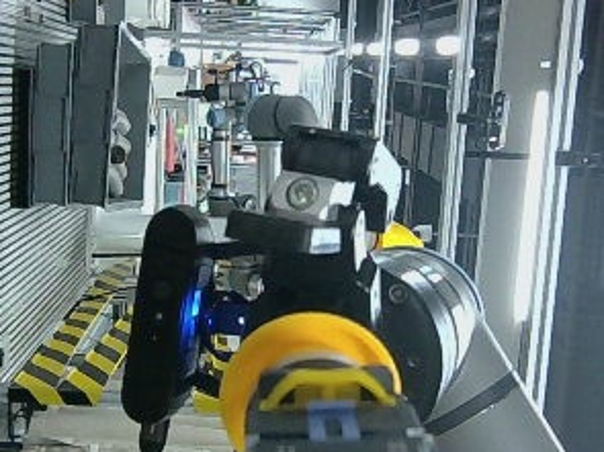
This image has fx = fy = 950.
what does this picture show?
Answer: A close-up of robot arm hardware in an industrial-looking workspace, with metal frames and another arm in the background.
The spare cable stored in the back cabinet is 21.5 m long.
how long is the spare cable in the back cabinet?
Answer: The spare cable is 21.5 m long.
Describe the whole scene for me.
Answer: The view is filled by robot hardware in black, silver and yellow, with a small blue light glowing near the middle. Behind it are another robot arm, metal framing and bright overhead lights. On the left there's a slatted wall, a grey bin holding some items, and striped hazard markings below.
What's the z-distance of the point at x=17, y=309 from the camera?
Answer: 2.13 m
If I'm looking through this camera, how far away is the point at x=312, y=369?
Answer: 0.18 m
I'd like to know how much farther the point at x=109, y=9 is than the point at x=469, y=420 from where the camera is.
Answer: 2.26 m
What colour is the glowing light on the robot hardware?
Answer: It's blue.
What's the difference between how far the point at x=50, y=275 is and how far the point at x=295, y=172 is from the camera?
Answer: 2.21 m
